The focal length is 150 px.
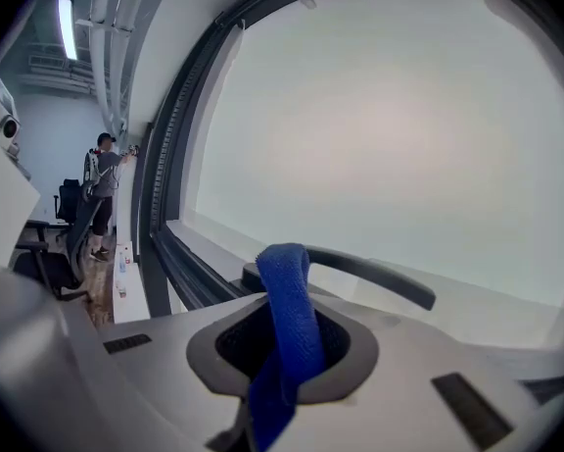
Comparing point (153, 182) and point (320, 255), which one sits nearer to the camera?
point (320, 255)

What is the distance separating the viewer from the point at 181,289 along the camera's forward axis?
0.558 feet

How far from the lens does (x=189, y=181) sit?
35.0 cm

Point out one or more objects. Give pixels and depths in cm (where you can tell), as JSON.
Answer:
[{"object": "handle", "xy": [371, 276], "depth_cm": 9.0}, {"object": "person", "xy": [104, 197]}, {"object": "blue cloth", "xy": [288, 320]}]

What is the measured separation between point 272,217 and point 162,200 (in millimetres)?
344

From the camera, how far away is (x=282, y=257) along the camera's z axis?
8.4 cm

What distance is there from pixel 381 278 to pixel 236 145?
27.3cm

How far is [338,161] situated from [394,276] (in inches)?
4.44

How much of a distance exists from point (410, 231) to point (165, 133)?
0.523 metres

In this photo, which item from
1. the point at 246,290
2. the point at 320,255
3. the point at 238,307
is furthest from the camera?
the point at 246,290

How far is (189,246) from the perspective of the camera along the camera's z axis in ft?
0.766

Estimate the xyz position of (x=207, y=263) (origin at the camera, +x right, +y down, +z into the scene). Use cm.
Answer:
(-10.4, 5.2, 19.1)

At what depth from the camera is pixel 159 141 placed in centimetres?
30.2

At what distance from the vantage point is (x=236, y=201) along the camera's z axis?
229 millimetres

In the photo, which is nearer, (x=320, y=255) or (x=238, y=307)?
(x=238, y=307)

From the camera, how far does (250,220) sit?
209mm

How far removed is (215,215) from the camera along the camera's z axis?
266 millimetres

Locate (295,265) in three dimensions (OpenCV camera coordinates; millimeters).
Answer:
(7, 21, 78)
